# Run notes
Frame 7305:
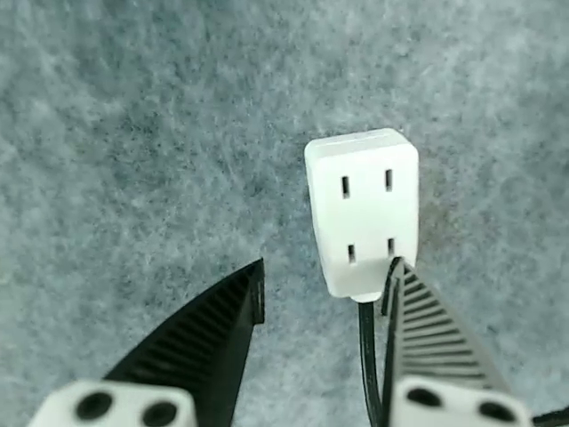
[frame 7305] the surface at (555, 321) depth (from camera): 150 millimeters
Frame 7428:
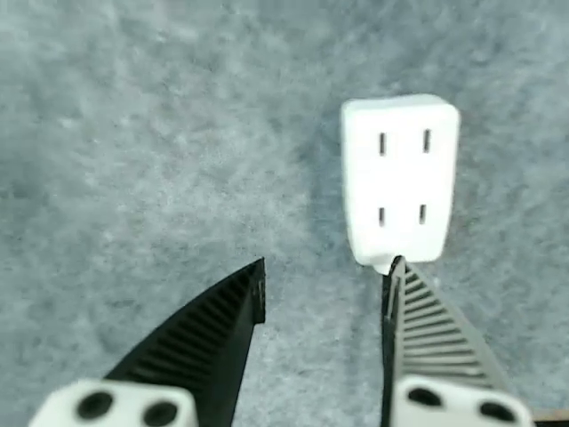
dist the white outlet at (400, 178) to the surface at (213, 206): 62 millimeters
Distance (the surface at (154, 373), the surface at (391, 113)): 88 millimeters
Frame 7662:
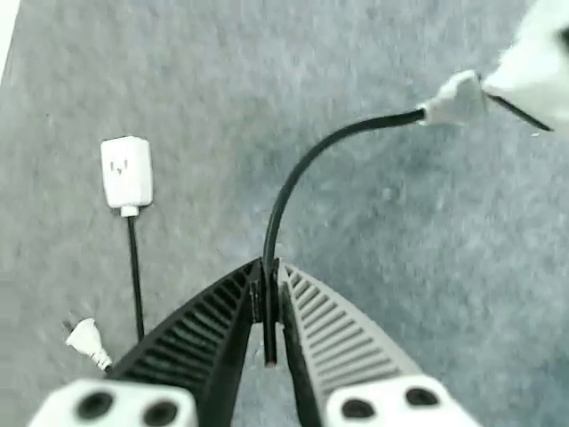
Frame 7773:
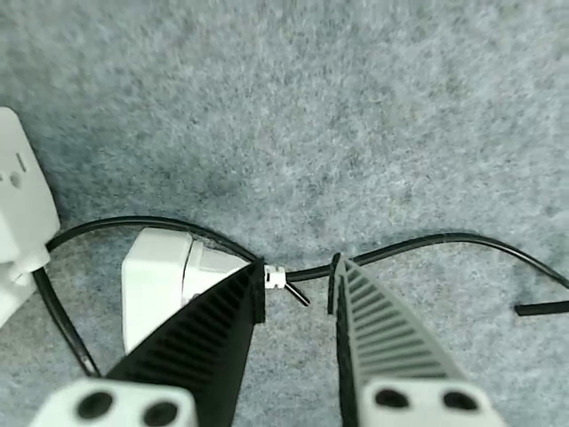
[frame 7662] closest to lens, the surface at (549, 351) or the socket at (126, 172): the surface at (549, 351)
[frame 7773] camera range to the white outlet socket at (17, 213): 135 millimeters
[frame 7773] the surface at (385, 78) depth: 135 millimeters
